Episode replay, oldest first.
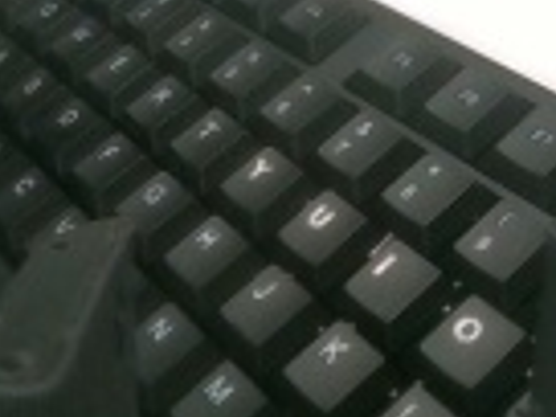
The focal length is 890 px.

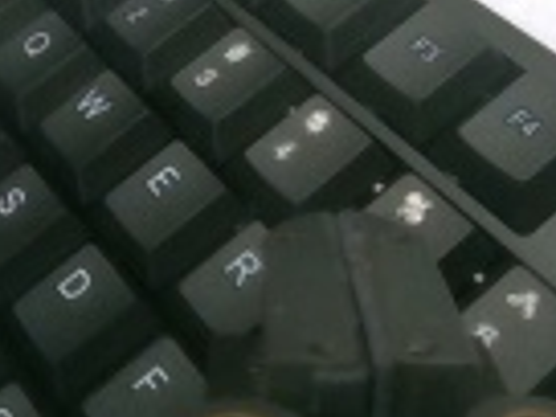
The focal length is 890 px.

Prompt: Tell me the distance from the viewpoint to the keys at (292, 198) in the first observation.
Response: ~18.0cm.

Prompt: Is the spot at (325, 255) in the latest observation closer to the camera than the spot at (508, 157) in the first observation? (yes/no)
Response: Yes.

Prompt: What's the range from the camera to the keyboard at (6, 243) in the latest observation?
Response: ~12.6cm.

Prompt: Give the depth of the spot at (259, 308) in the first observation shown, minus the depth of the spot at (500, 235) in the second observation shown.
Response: 5.1cm.

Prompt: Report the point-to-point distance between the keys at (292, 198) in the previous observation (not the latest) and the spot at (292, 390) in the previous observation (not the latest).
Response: ~4.3cm.

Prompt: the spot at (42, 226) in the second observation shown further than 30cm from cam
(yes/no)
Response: No.

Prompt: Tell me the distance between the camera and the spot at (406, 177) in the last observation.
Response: ~11.7cm.

